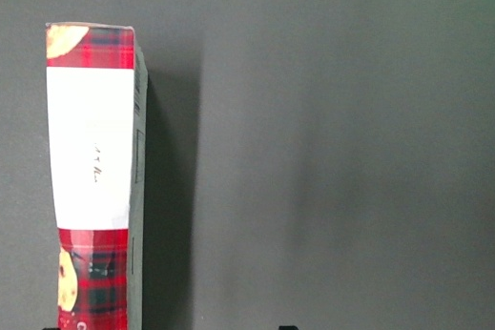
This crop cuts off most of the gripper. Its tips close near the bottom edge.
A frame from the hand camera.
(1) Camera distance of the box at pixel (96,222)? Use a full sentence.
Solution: The camera is separated from the box at pixel (96,222) by 0.169 metres.
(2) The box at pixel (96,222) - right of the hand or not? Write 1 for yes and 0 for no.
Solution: 0
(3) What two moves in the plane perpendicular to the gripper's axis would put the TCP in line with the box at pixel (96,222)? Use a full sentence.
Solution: In the end effector's frame, pointing the fingers straight at the box at pixel (96,222) calls for a shift of 0.032 metres to the left and 0.045 metres up.
